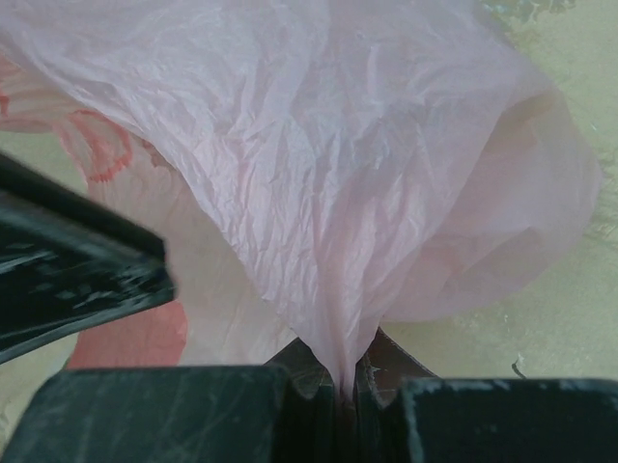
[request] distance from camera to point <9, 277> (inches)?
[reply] 4.4
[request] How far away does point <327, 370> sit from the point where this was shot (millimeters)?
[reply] 82
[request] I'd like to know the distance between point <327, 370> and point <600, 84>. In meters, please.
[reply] 0.312
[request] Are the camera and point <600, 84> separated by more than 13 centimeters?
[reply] yes
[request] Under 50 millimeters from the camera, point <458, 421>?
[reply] yes
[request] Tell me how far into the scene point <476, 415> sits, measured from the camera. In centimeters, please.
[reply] 3.0
